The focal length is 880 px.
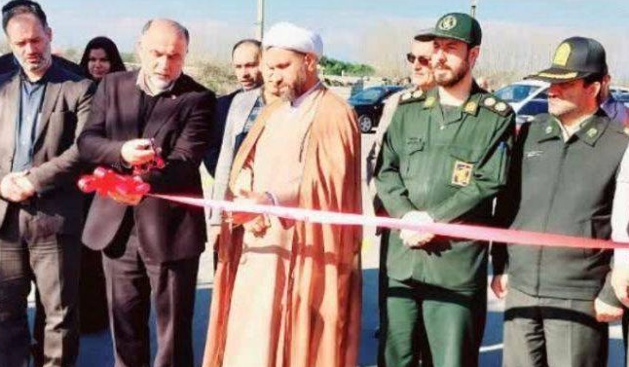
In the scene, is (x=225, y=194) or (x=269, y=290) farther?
(x=225, y=194)

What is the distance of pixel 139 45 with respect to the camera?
4303mm

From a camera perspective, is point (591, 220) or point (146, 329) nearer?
point (591, 220)

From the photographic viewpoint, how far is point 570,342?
12.3 feet

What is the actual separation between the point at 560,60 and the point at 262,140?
1.37 metres

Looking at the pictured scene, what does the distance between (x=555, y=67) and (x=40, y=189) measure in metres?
2.56

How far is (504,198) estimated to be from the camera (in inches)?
156

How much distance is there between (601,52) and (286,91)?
1.38m

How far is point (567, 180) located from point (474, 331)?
80 cm

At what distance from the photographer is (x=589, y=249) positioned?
3.75 meters

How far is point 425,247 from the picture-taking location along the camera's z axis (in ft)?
12.8

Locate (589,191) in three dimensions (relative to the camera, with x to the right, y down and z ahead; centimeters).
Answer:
(113, 3, 372)

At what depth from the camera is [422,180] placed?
3.98 meters

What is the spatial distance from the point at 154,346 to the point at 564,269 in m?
2.90

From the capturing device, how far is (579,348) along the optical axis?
374 centimetres

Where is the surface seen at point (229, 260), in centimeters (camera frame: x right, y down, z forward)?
(-41, 37, 422)

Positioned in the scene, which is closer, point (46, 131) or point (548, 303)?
point (548, 303)

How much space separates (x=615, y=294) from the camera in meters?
3.53

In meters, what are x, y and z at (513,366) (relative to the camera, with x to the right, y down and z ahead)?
(0.86, 0.79, 3.87)

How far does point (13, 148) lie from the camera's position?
14.9 feet

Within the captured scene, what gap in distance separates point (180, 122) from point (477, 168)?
4.78ft
